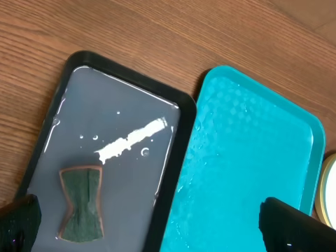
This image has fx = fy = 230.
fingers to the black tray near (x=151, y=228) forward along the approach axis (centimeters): 15.4
